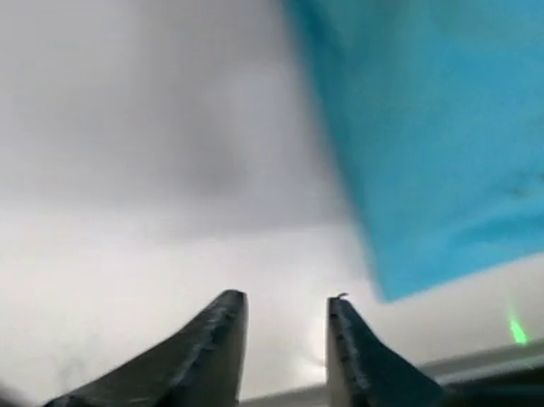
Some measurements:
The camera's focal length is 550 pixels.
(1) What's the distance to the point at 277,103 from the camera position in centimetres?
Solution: Roughly 14.3 cm
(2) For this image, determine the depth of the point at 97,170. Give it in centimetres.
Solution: Roughly 15.5 cm
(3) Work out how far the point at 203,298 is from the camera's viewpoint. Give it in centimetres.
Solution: Roughly 20.6 cm
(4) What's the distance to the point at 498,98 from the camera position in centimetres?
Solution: Roughly 14.6 cm
